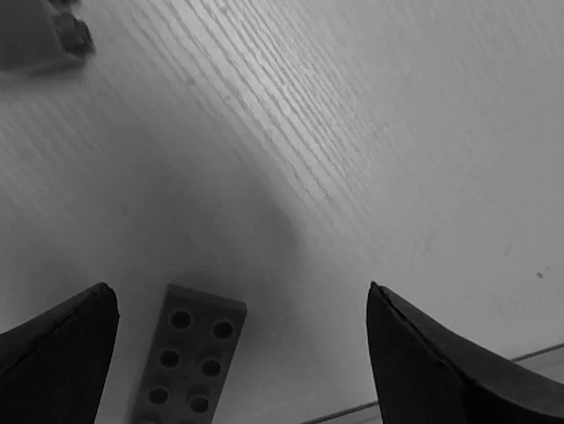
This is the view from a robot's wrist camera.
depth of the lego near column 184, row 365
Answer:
199 mm
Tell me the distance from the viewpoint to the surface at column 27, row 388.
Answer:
89 mm
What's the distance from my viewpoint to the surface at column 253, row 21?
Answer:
186 mm
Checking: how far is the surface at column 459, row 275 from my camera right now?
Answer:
219 mm
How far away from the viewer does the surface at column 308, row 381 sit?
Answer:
219 mm
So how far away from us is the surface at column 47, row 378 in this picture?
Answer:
97 mm
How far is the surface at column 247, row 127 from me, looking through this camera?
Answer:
193 mm
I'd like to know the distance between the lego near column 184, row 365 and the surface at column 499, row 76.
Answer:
161 mm
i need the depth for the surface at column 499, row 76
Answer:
204 mm
